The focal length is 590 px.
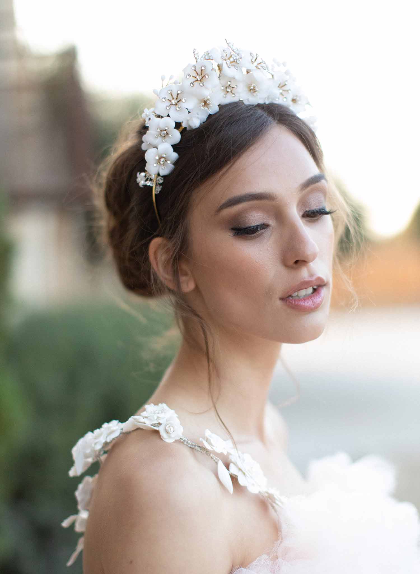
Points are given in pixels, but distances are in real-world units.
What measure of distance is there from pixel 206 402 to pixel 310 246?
596mm

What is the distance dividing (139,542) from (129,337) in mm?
3897

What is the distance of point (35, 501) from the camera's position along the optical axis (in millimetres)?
4512

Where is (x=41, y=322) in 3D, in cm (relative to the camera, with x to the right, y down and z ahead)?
(-150, 31, 522)

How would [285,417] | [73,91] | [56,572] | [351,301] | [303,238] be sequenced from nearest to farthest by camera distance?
[303,238] < [351,301] < [56,572] < [285,417] < [73,91]

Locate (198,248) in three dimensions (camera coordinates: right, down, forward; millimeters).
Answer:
(-35, -120, 1821)

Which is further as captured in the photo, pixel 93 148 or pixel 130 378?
pixel 93 148

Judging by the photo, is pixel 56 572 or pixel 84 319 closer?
pixel 56 572

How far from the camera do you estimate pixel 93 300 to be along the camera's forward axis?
6.00 meters

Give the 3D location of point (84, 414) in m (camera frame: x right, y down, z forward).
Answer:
(-1.02, 1.03, 4.77)

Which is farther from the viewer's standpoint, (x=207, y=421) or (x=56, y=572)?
(x=56, y=572)

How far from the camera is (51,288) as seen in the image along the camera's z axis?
11.0 m

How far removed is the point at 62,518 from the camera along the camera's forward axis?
14.7ft

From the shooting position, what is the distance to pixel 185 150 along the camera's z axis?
6.15ft

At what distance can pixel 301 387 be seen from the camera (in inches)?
365

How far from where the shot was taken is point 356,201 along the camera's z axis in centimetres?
325

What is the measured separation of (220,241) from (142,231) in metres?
0.39

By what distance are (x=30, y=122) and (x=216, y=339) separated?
989cm

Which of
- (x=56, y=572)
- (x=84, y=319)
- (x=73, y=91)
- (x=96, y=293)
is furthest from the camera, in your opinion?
(x=73, y=91)

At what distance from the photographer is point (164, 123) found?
6.13ft

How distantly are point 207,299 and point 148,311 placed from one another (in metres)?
2.93

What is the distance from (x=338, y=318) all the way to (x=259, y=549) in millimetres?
1470

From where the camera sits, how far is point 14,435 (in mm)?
3703
